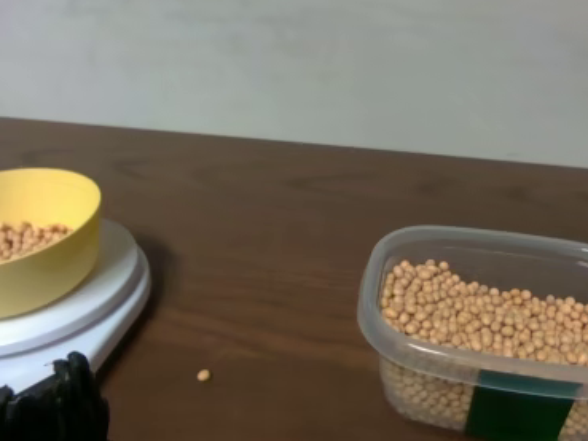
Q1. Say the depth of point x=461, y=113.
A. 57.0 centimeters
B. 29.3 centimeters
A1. A

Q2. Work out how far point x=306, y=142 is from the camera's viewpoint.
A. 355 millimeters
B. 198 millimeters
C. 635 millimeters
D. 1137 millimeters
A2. C

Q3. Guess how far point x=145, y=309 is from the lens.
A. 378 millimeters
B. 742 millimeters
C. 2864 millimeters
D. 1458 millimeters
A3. A

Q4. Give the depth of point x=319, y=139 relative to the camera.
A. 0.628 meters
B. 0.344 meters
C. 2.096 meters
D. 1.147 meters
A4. A

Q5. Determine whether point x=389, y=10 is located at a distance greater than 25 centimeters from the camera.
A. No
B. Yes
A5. B

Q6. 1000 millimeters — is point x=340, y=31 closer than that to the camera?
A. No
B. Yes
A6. B

